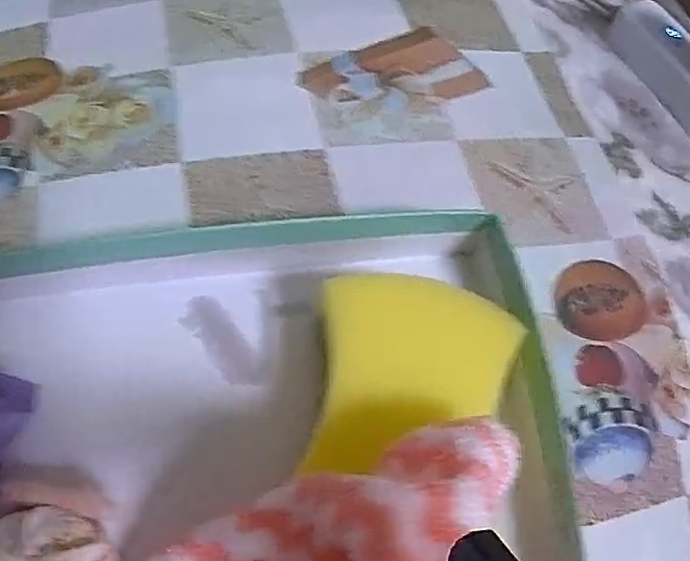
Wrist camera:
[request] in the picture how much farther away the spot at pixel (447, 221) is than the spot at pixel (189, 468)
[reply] 0.03 metres
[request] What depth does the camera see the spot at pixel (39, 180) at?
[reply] 0.25 metres
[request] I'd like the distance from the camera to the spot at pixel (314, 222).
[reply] 0.22 metres
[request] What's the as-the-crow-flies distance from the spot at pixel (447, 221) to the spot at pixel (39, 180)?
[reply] 0.18 metres
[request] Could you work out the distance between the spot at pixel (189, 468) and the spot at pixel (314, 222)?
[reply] 0.10 metres
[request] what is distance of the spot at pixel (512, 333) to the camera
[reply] 0.21 metres
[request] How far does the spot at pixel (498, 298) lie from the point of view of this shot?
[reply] 0.24 metres
